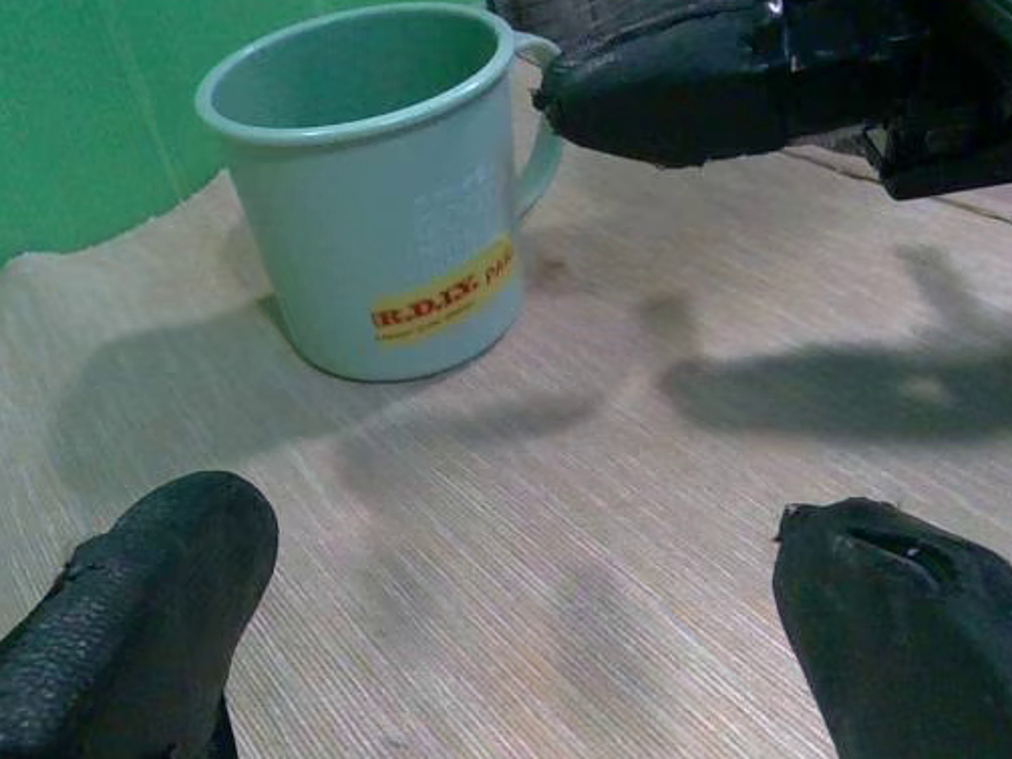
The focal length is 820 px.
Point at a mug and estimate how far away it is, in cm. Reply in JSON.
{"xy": [377, 182], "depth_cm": 19.5}
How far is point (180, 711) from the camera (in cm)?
7.5
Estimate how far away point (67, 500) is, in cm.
23.0
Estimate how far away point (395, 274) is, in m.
0.21
